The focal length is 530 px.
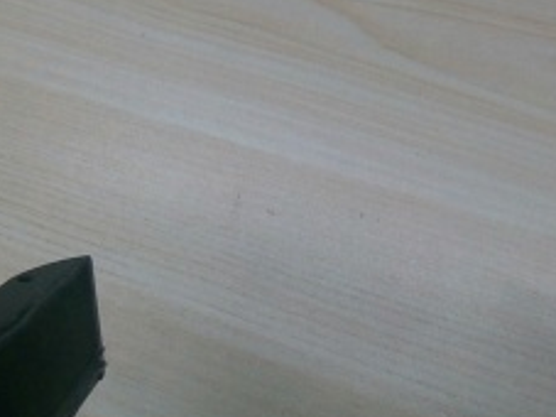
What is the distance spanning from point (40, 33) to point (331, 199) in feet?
0.398

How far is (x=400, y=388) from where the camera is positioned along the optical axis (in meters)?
0.117

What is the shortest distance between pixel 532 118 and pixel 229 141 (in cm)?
9.1

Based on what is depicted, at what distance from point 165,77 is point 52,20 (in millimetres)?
52

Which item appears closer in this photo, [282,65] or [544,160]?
[544,160]

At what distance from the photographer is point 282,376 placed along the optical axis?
0.121 m

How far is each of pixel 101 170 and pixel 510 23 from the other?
0.463 feet

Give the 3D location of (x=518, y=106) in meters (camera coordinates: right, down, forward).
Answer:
(0.073, -0.031, 0.159)

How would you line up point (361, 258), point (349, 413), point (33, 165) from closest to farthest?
point (349, 413) → point (361, 258) → point (33, 165)

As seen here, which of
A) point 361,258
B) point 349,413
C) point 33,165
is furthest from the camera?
point 33,165

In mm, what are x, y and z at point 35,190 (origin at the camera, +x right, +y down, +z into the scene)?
(-68, -5, 155)

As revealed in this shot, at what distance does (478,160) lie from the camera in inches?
5.89

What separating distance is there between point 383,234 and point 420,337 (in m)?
0.029

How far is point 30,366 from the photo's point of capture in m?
0.068

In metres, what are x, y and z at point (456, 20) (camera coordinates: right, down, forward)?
(0.061, -0.064, 0.181)

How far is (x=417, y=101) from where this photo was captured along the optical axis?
0.534 ft

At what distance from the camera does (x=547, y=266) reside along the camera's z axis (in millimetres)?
131

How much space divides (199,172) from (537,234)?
0.307ft

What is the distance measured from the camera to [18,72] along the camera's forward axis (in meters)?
0.182

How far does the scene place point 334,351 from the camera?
12.3cm

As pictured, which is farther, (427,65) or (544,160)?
(427,65)

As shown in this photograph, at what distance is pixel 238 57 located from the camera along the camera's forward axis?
7.01 inches

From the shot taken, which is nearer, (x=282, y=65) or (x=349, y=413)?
(x=349, y=413)
